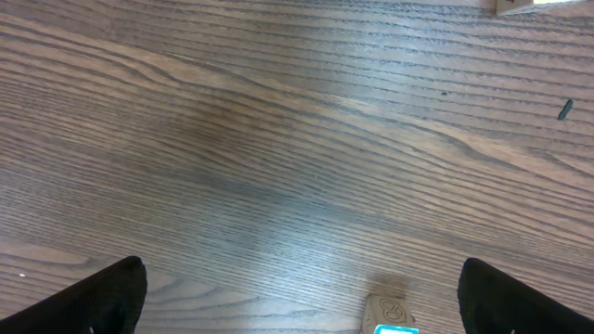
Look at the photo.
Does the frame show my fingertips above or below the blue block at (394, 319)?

above

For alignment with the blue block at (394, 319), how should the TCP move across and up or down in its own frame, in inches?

right: 2.8 inches and down: 4.9 inches

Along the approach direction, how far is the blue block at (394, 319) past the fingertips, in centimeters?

7.7 centimeters

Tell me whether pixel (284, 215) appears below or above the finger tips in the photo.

above

